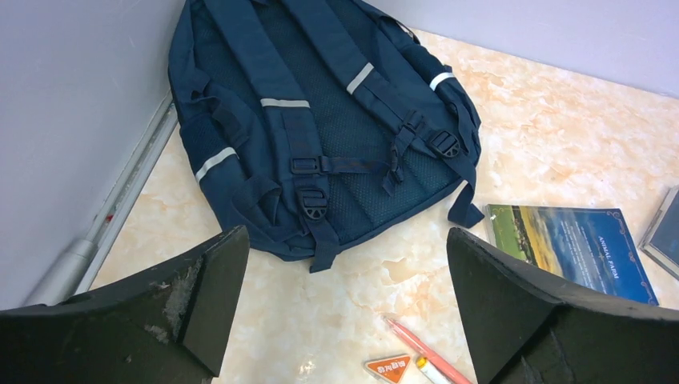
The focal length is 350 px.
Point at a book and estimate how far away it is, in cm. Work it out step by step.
Position in the image: (573, 242)
Edge pixels: (486, 220), (638, 258)
Size in the image = √((638 - 486)² + (258 - 220)²) = 157 px
Physical size ≈ 22.0 cm
Distance = focal length × physical size / size in the image = 350 × 22.0 / 157 = 49.0 cm
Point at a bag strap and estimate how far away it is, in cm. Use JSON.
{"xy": [423, 136], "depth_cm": 43.6}
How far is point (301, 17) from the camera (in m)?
0.496
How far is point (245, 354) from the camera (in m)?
0.350
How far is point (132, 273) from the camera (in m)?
0.369
